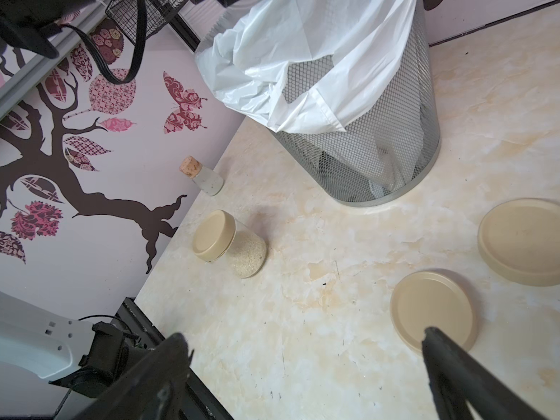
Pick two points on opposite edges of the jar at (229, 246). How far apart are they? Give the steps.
Real size ≈ 12.9 cm
Edge pixels: (200, 224), (259, 269)
Size in pixels = √((259 - 200)² + (269 - 224)²) = 74 px
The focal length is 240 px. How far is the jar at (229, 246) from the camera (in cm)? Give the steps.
Depth = focal length · real size / size in pixels = 240 · 12.9 / 74 = 41.8 cm
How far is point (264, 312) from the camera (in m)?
0.402
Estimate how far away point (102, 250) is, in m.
0.664
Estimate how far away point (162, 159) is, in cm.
75.9
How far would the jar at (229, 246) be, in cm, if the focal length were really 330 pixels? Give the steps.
Depth = focal length · real size / size in pixels = 330 · 12.9 / 74 = 57.5 cm
